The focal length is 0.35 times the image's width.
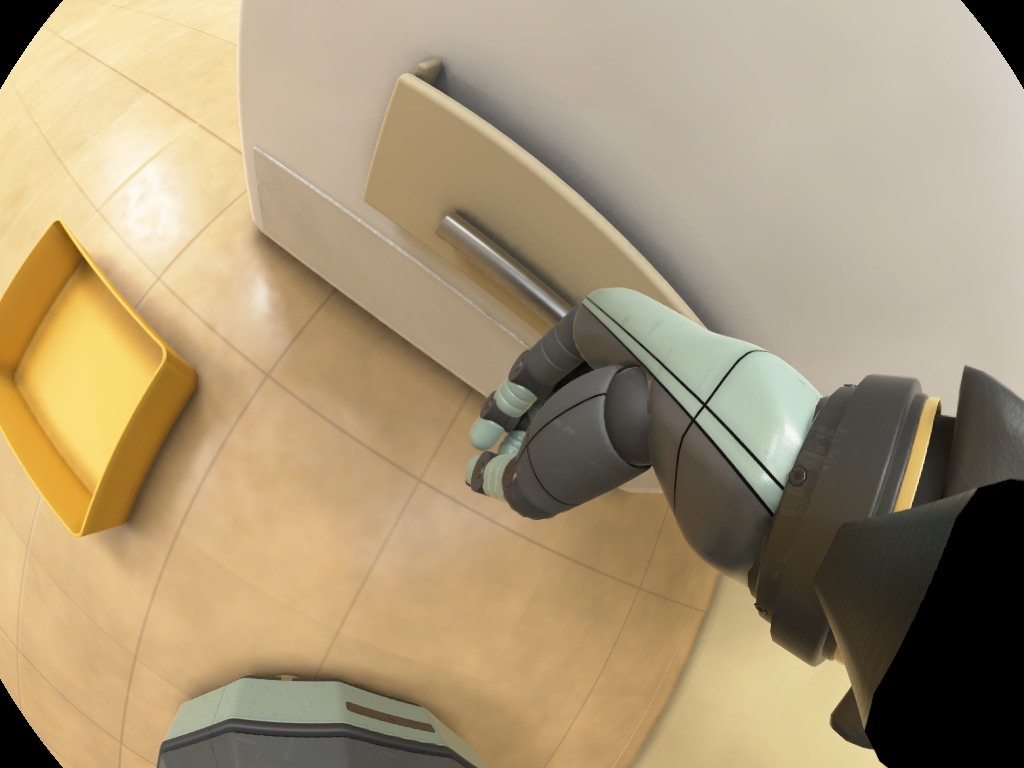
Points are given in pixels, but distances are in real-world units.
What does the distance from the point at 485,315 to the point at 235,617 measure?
23.61 inches

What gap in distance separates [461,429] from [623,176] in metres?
0.491

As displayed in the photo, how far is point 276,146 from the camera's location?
28.2cm

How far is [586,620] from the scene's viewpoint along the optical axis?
64.3cm

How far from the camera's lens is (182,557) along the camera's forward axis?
33.2 centimetres

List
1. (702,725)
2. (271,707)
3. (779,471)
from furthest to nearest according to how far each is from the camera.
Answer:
1. (702,725)
2. (271,707)
3. (779,471)

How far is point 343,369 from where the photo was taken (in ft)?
1.743

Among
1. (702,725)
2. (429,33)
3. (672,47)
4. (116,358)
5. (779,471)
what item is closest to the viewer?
(779,471)

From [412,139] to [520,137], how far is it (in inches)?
2.95

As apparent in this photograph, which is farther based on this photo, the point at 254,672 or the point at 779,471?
the point at 254,672

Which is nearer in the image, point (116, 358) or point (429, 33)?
point (429, 33)

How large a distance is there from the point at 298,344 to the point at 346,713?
0.555 m

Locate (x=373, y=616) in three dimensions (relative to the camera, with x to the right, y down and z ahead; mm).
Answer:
(-225, 377, 462)

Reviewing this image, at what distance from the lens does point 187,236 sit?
1.359 feet

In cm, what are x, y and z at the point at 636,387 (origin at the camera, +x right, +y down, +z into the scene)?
(3.2, 0.1, 8.9)

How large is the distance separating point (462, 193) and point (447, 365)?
35.8cm

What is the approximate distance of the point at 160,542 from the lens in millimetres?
317

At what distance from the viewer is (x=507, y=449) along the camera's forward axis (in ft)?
0.685

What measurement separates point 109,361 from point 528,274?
2.228 ft

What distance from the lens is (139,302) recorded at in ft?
1.170

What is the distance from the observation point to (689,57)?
0.370 ft

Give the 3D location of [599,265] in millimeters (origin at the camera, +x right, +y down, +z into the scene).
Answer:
(61, -82, 233)
